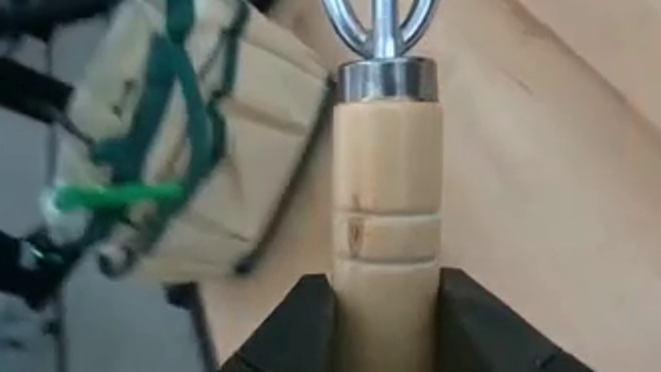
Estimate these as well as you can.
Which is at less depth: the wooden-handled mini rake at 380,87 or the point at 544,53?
wooden-handled mini rake at 380,87
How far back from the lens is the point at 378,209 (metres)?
0.096
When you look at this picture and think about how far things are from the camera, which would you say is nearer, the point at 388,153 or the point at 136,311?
point at 388,153
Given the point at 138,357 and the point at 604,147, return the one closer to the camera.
point at 604,147
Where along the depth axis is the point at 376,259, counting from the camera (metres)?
0.096
